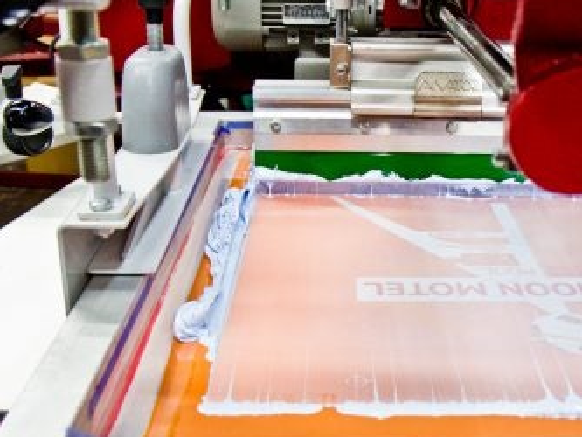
Order the silver metal rod @ (479, 49) and point (76, 25) by distance to the camera: which is closest? -> Point (76, 25).
What's the spatial distance between the silver metal rod @ (479, 49) and point (533, 385)? In cm, please. -> 29.4 cm.
distance from camera to point (533, 385)? In cm, please. -> 90.6 cm.
Point (535, 86) vs point (383, 322): is the first one nearer the camera? Reply YES or NO. -> YES.
